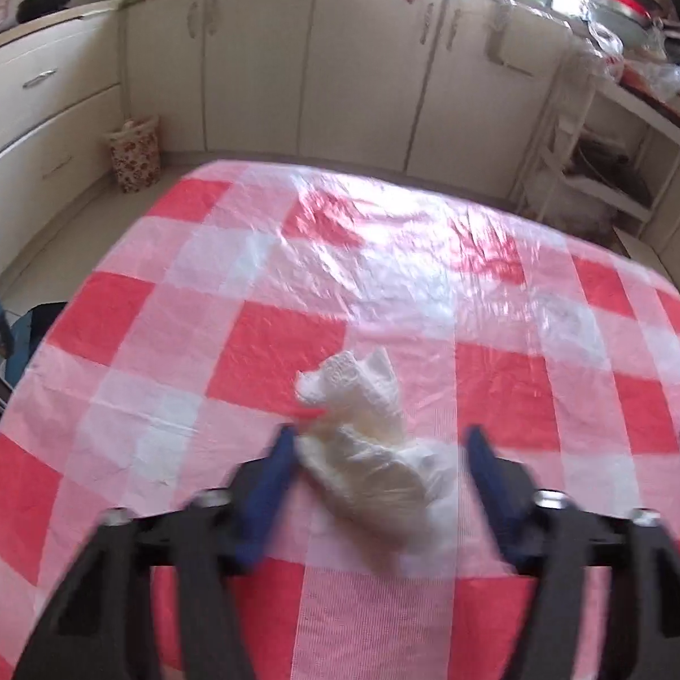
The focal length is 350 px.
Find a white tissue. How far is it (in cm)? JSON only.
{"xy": [359, 453], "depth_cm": 10.9}
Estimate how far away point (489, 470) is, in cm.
9.3
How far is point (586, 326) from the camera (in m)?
0.201
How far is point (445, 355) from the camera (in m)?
0.166
